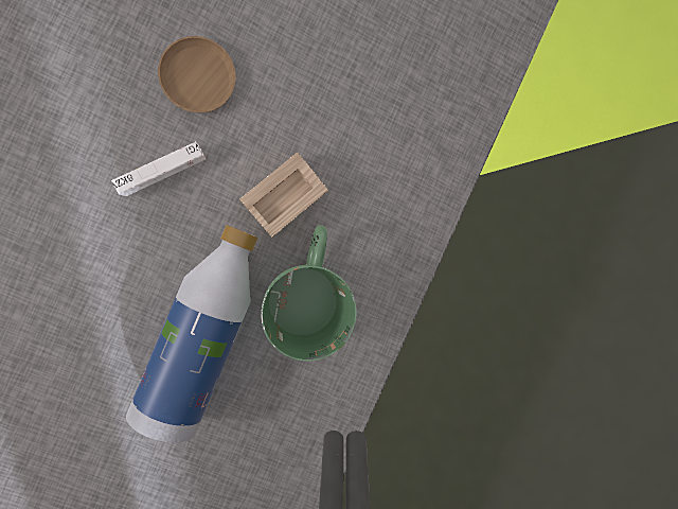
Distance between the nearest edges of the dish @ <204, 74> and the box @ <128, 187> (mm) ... 28 mm
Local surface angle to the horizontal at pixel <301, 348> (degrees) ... 85 deg
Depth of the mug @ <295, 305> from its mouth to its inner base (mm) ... 66 mm
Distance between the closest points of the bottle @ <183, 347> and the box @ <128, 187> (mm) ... 64 mm
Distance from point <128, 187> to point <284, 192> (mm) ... 134 mm
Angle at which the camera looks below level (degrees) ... 80 deg
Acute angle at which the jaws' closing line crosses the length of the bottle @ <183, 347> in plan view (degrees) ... 67 deg
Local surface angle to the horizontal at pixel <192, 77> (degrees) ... 0 deg
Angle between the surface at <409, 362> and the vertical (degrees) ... 0 deg
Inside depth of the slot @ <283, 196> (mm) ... 13 mm
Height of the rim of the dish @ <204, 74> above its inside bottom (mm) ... 8 mm
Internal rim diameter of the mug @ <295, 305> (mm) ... 77 mm
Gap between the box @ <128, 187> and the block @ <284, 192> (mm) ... 50 mm
